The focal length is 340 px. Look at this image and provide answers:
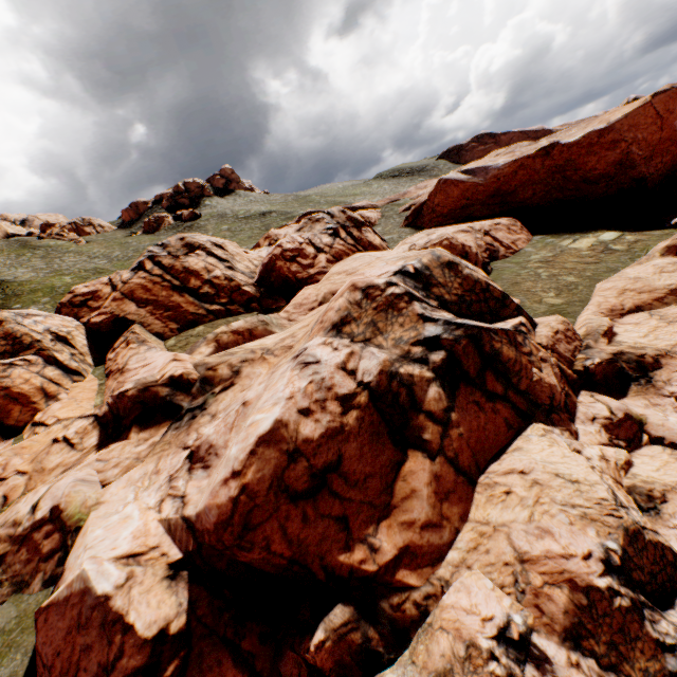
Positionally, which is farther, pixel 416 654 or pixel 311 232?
pixel 311 232

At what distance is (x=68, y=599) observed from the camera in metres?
8.99

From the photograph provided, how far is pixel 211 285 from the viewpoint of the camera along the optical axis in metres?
29.9

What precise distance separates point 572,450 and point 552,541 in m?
4.41

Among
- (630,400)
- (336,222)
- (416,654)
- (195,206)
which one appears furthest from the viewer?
(195,206)

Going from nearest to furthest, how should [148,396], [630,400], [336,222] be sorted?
[630,400]
[148,396]
[336,222]

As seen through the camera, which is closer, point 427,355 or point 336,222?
point 427,355

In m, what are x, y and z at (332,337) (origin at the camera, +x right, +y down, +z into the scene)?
(-0.22, -0.02, 12.70)

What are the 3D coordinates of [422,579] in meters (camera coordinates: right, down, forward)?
(1.98, 5.68, 7.99)

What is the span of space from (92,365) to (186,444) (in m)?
17.0

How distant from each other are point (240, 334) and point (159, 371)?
5321mm

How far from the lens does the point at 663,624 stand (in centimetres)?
618

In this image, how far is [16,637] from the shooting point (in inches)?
400

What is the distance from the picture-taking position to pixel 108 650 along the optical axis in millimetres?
8109

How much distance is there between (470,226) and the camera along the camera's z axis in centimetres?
3044

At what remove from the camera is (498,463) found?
9.57 m

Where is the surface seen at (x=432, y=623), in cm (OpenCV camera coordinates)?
(203, 619, 736)

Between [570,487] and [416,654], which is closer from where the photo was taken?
[416,654]

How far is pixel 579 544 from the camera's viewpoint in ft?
22.9

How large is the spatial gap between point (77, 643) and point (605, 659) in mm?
11695

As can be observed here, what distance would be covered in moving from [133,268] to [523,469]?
32.7m

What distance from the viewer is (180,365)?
59.6 ft

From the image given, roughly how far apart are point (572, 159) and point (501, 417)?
3670 centimetres
